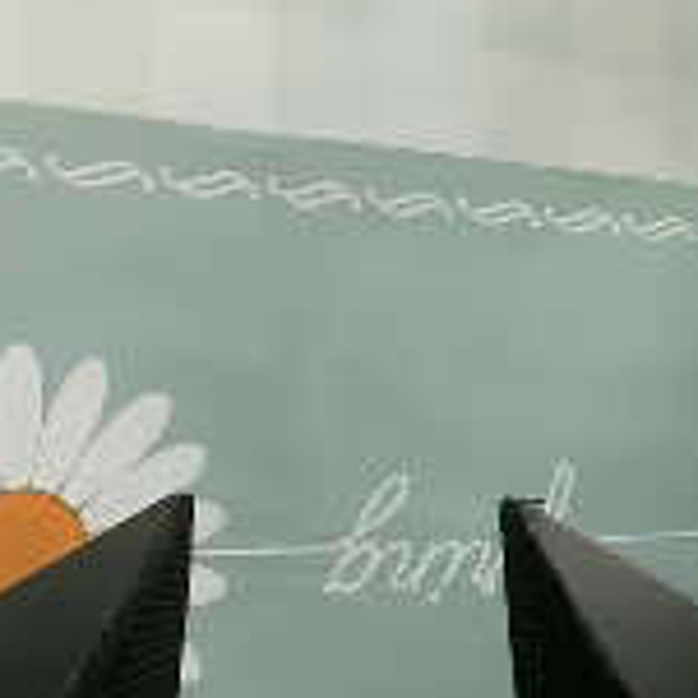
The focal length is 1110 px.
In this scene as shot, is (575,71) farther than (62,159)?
Yes

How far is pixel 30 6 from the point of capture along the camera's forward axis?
336 millimetres

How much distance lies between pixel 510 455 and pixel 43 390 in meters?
0.157

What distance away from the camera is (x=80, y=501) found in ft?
1.065

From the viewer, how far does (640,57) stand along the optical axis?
1.387 feet

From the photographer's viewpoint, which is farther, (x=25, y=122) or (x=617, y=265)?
(x=617, y=265)

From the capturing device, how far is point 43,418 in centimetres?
32.4

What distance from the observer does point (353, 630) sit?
0.353 meters

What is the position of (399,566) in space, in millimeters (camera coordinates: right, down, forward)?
(17, 71, 361)

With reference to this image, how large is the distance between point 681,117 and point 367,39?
5.20 inches

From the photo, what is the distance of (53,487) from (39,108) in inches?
4.45

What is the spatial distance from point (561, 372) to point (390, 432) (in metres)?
0.070

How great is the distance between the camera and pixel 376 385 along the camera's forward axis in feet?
1.200

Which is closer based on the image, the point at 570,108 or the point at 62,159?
the point at 62,159

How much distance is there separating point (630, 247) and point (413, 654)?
16.9cm

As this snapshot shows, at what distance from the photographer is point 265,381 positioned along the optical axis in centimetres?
35.1

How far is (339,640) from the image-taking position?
351 mm

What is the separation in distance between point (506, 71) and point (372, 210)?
77 mm

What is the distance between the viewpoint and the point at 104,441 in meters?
0.330

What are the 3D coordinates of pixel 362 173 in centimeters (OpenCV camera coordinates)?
(0.5, -5.9, 37.3)

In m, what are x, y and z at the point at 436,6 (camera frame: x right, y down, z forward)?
(0.031, -0.120, 0.390)
